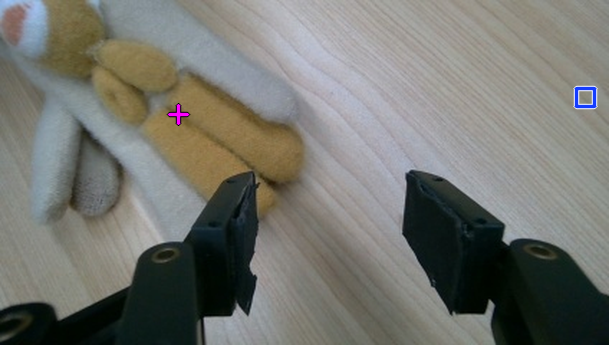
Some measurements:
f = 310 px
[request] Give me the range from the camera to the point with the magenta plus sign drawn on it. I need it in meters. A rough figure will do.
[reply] 0.15 metres
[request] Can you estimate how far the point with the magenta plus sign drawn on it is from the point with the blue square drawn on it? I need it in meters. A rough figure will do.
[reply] 0.22 metres
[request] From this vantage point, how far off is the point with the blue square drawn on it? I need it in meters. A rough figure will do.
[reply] 0.17 metres
